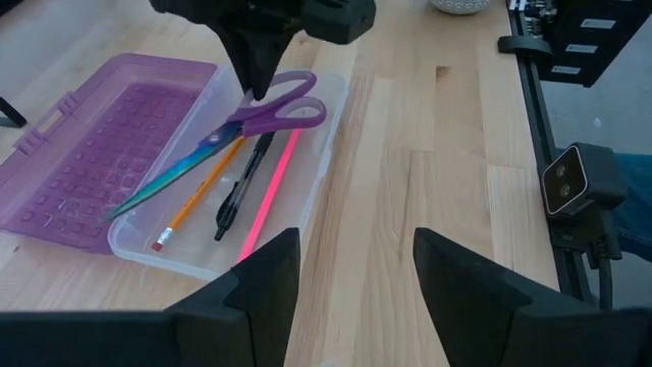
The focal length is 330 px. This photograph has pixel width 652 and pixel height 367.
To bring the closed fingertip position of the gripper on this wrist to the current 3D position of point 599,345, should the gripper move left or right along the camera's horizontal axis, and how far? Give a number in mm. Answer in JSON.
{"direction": "right", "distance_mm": 24}

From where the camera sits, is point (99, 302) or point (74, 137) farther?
point (74, 137)

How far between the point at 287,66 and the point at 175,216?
0.709 ft

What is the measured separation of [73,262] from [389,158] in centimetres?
27.6

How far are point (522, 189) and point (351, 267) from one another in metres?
0.16

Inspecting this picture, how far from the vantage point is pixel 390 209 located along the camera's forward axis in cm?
27.4

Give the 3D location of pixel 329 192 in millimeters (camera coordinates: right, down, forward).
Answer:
(1, 5, 286)

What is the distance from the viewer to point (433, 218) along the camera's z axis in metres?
0.27

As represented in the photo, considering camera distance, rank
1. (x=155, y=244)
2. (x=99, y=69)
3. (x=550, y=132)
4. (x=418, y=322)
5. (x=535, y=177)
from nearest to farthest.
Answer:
(x=418, y=322)
(x=155, y=244)
(x=535, y=177)
(x=550, y=132)
(x=99, y=69)

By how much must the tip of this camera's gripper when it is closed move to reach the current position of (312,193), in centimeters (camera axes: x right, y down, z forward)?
(-2.4, -1.4, 16.3)

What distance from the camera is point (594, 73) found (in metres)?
0.59

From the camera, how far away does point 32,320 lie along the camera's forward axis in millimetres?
36

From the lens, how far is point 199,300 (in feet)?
0.20

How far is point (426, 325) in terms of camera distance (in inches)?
8.78

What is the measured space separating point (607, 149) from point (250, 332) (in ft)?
0.93

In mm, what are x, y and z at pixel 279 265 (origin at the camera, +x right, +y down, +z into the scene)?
(-12, 19, 79)

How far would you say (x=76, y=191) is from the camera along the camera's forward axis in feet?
0.96

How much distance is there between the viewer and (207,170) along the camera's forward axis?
299mm

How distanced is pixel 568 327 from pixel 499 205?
0.824 ft

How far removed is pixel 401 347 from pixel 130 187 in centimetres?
26.0

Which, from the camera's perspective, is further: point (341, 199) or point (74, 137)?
point (74, 137)

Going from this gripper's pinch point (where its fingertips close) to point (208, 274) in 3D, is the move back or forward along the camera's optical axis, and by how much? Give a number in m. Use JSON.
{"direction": "forward", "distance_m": 0.125}

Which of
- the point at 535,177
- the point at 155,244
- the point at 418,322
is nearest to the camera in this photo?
the point at 418,322

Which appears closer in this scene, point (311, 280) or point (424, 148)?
point (311, 280)

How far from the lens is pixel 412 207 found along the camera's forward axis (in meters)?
0.28

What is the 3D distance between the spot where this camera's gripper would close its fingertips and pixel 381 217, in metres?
0.17

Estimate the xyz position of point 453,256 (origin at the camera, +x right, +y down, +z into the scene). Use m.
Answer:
(0.031, 0.017, 0.082)
